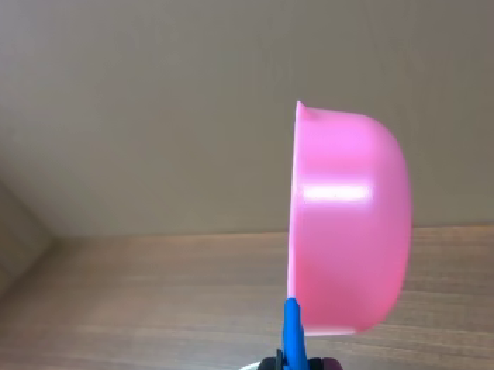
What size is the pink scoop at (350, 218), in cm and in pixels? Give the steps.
True size: about 6.1 cm
Endpoints: (344, 333), (356, 114)
Size in the image = sqrt((356 - 344)^2 + (333 - 114)^2) = 219 px
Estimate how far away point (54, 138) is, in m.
0.702
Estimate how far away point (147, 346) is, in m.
0.586
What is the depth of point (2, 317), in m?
0.805
